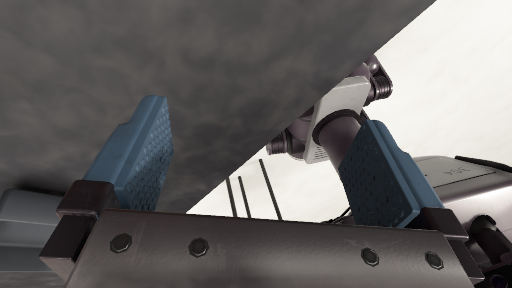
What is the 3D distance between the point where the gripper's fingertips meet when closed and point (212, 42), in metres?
0.206

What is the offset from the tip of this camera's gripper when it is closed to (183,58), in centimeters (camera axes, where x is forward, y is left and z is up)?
(16.7, 9.1, 9.9)

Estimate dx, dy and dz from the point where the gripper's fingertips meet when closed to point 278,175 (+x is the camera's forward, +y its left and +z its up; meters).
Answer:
(2.155, -0.202, -0.293)

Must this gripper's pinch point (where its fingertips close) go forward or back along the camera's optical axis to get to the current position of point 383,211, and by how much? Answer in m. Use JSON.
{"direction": "back", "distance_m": 0.030}

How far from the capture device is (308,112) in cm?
93.1

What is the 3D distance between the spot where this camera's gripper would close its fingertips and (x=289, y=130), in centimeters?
96.3

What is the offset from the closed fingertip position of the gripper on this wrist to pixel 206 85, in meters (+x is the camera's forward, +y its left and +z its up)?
(0.203, 0.070, 0.075)

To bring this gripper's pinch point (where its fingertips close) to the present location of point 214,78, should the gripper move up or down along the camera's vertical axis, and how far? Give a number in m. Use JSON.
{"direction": "up", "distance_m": 0.083}

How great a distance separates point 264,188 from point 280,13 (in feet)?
7.175

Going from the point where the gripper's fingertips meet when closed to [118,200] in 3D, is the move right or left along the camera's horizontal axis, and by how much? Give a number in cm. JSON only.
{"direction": "left", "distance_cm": 4.8}

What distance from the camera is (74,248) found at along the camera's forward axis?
2.45 inches

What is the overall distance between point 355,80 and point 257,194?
1776 mm

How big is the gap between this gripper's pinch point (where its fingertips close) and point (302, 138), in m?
0.946

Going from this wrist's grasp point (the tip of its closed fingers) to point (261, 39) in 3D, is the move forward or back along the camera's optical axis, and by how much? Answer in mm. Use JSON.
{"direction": "forward", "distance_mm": 174}

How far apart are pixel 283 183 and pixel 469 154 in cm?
241.9

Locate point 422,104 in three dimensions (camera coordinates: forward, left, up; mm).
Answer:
(2034, -1359, 322)

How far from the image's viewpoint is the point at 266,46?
0.314m

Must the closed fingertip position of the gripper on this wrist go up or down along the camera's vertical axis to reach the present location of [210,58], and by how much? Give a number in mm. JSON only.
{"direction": "up", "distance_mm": 102}

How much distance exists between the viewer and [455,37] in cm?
159.2

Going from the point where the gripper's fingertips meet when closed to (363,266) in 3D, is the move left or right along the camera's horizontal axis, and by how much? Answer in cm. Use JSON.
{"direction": "right", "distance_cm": 2.3}
